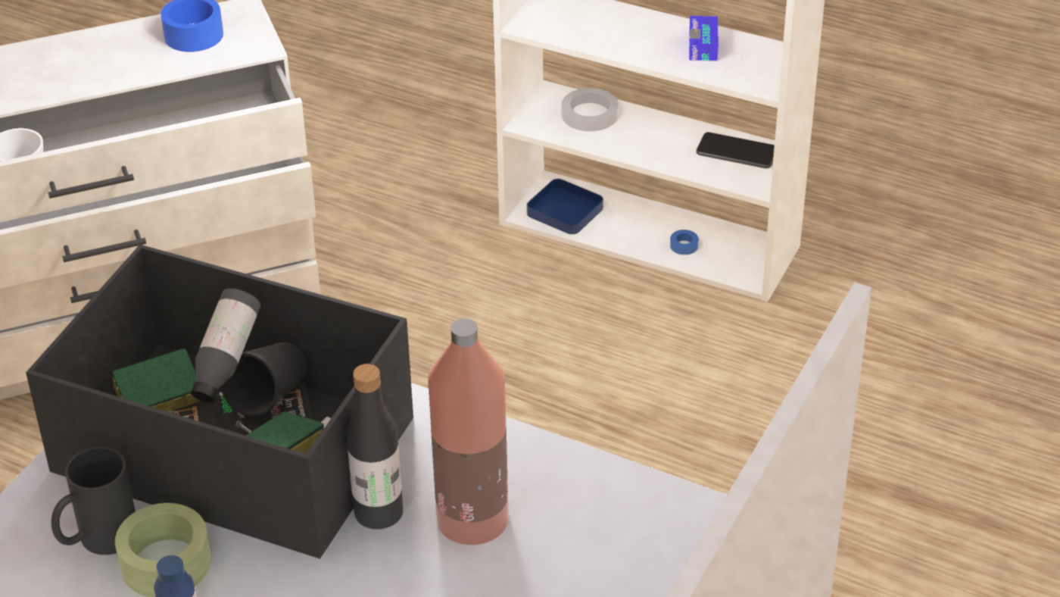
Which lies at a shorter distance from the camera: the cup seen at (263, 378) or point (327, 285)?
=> the cup seen at (263, 378)
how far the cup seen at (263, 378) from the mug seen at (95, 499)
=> ~0.31 m
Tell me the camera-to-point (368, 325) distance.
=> ~2.48 m
